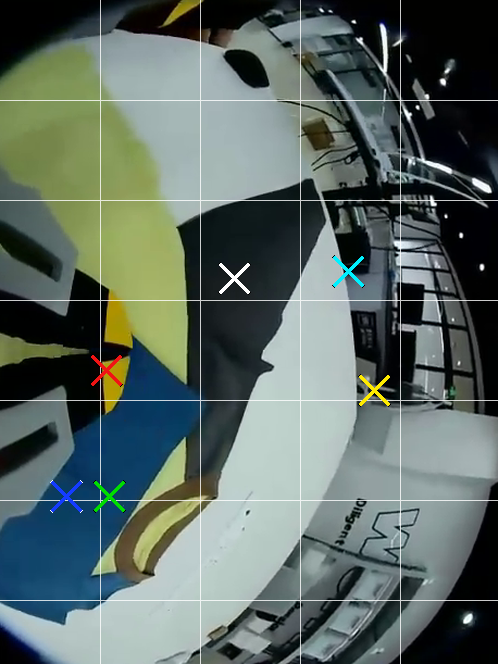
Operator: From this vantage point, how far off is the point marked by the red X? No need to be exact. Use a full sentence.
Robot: In camera coordinates, the point marked by the red X has a depth of 75 millimetres.
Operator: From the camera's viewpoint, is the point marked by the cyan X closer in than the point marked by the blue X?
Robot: No.
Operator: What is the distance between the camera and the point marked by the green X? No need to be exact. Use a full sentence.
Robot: From where the picture was taken, the point marked by the green X is about 99 millimetres away.
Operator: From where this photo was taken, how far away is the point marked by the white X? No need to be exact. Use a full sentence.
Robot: The distance between the lens and the point marked by the white X is 185 millimetres.
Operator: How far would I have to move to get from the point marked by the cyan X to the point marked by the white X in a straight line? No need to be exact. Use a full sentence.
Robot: From the point marked by the cyan X to the point marked by the white X it is 2295 millimetres.
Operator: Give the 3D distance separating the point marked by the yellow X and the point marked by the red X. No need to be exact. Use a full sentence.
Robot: The distance separating the point marked by the yellow X and the point marked by the red X is roughly 2545 millimetres.
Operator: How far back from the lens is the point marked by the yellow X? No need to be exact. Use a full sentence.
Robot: The point marked by the yellow X is at a depth of 2121 millimetres.
